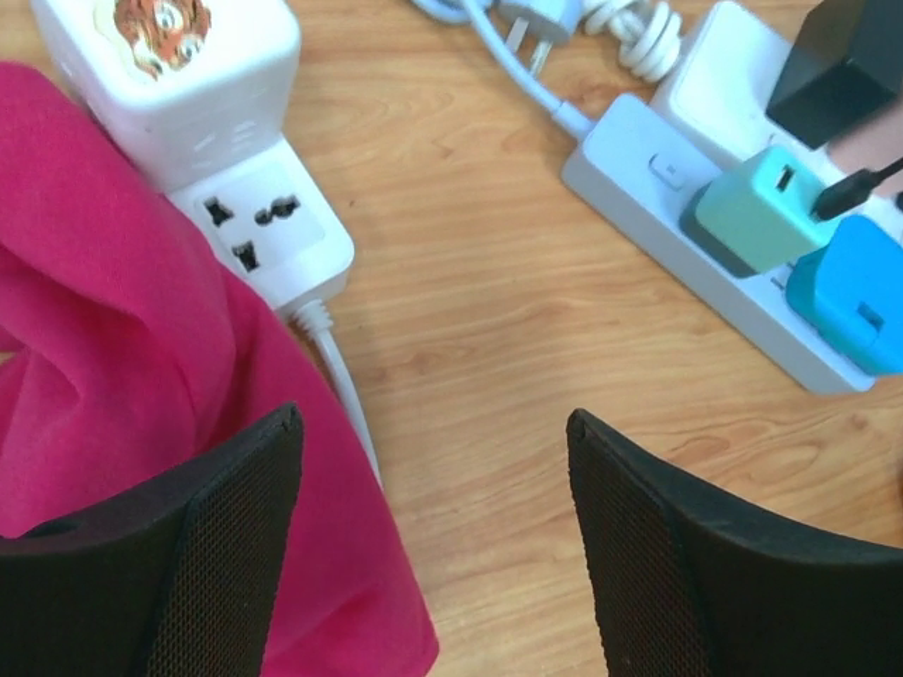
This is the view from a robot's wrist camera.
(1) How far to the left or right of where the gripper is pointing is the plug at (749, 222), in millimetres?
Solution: Right 122mm.
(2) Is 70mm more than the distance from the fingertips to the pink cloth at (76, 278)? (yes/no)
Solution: No.
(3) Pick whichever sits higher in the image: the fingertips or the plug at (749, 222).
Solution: The plug at (749, 222).
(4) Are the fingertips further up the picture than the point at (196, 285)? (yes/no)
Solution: No.
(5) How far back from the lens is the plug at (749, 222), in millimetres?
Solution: Approx. 237mm.
